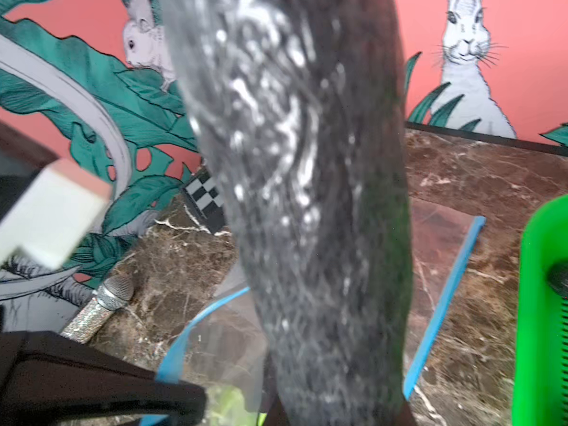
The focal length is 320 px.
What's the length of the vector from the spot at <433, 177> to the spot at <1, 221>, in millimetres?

Around 484 mm.

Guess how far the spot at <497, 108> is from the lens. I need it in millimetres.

445 mm, roughly.

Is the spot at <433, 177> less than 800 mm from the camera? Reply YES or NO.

YES

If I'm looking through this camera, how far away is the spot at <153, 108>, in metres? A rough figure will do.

Roughly 0.71 m from the viewpoint.

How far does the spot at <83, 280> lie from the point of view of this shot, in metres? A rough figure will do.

About 0.71 m from the camera.

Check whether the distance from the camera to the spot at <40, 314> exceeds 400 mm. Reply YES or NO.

YES

